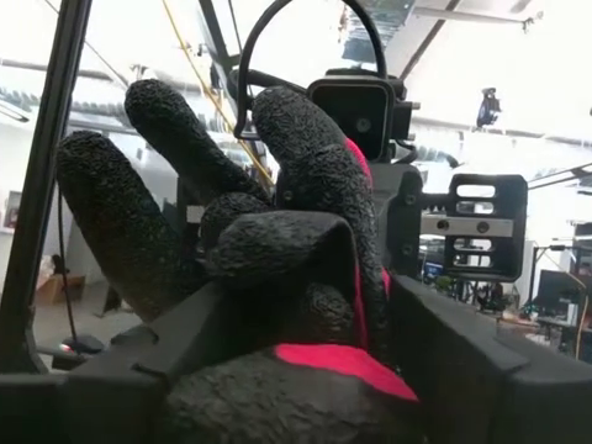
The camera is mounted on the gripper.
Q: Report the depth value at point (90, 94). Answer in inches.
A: 183.5 inches
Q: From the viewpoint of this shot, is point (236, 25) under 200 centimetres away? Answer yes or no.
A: no
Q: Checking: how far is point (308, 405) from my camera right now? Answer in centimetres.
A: 6.6 centimetres
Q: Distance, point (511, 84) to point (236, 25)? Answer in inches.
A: 106.9 inches
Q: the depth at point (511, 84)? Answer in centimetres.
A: 400.2 centimetres
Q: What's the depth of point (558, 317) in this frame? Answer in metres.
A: 4.198 metres
